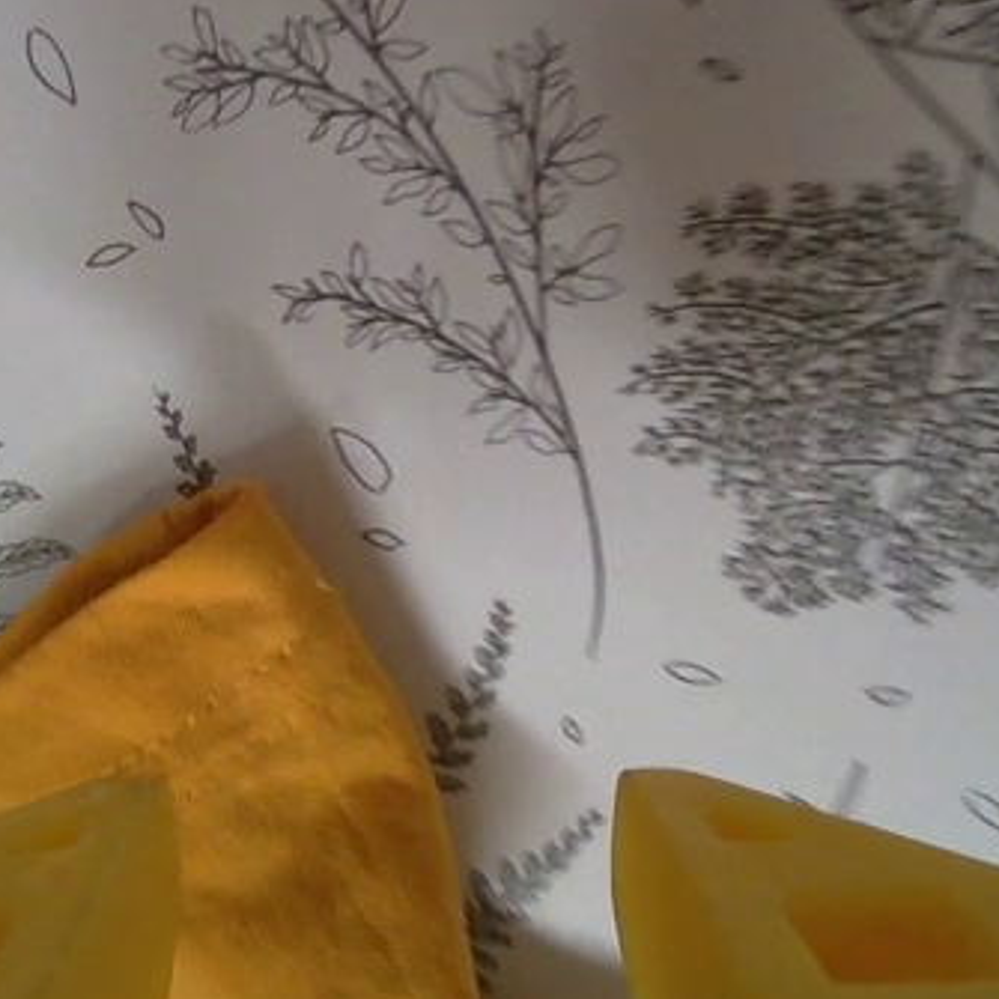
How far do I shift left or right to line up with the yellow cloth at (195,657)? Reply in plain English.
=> The side offset from the fingertips to the yellow cloth at (195,657) works out to 21mm left.
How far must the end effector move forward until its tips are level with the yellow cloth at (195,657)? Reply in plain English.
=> The gripper's remaining advance to be level with the yellow cloth at (195,657) is 29mm.
